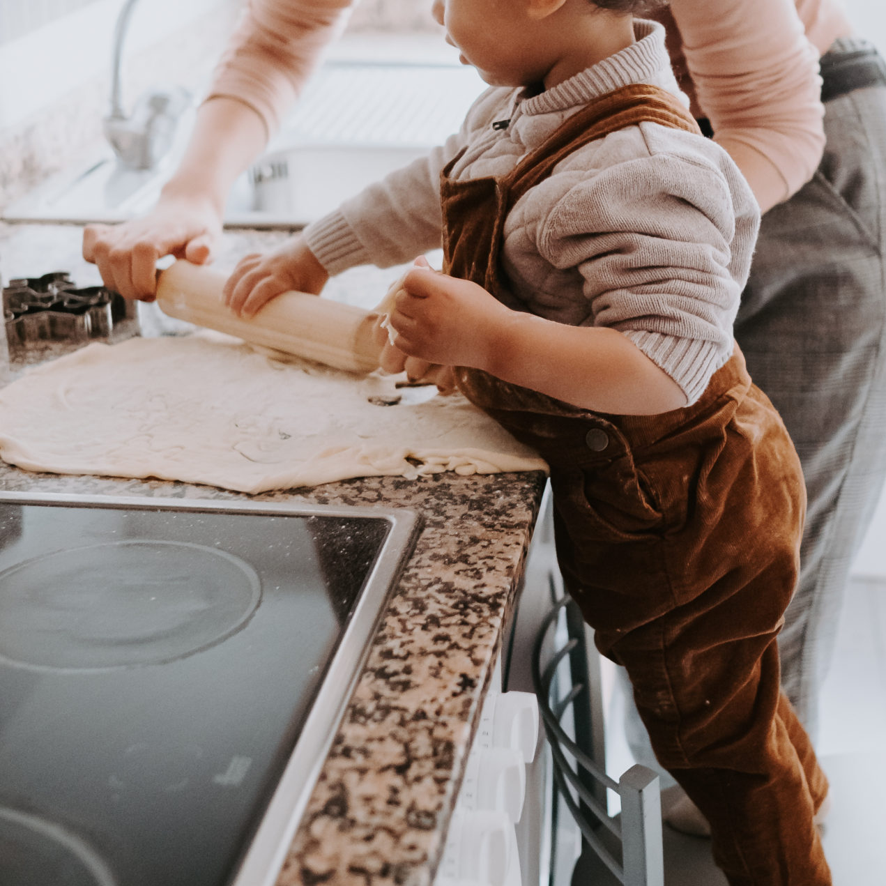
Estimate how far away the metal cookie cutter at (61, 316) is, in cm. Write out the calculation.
Edge pixels: (4, 318), (133, 303)
Real size across the line of sight ≈ 10.7 cm
Size in pixels = sqrt((133 - 4)^2 + (318 - 303)^2) = 130 px
Focal length ≈ 1400 px
Distance from the camera = focal length * real size / size in pixels = 1400 * 10.7 / 130 = 115.2 cm
